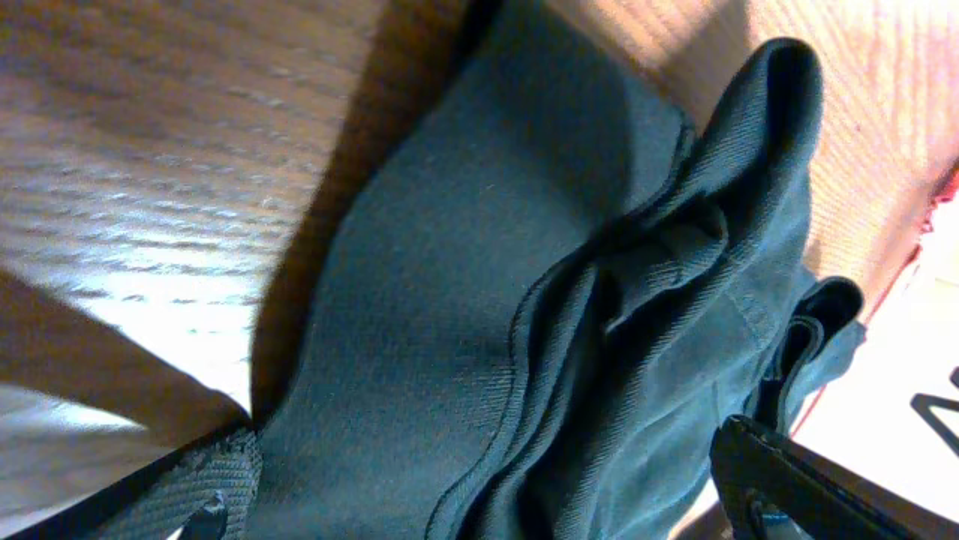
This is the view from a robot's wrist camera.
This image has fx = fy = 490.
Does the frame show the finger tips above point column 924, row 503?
yes
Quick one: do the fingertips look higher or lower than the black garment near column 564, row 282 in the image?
lower
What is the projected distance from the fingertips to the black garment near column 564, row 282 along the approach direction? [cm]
3.6
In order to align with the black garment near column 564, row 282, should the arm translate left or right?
right
